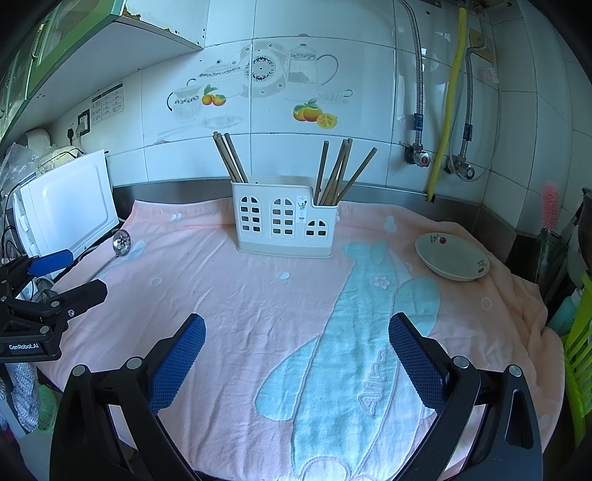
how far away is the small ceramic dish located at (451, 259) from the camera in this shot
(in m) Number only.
0.427

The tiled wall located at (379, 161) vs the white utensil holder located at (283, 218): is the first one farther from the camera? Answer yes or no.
yes

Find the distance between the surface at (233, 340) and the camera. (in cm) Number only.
27.3

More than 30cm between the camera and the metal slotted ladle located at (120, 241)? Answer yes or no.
yes

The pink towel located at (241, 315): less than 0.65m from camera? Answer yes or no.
yes

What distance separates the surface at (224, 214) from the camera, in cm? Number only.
52.7

